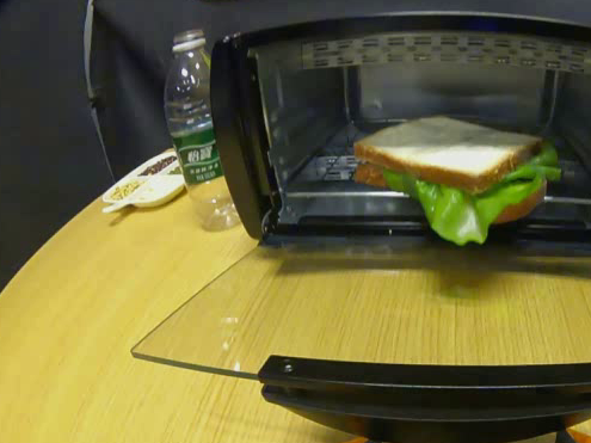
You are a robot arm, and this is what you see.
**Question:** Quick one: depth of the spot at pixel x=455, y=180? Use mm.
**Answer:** 213 mm.

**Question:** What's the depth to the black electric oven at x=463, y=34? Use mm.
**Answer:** 176 mm.

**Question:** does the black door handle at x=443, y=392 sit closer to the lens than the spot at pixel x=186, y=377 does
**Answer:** Yes.

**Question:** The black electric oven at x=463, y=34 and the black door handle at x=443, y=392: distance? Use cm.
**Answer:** 20.0 cm.

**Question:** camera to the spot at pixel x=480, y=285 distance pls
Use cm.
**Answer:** 22.4 cm.

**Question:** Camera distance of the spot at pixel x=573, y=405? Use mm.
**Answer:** 82 mm.

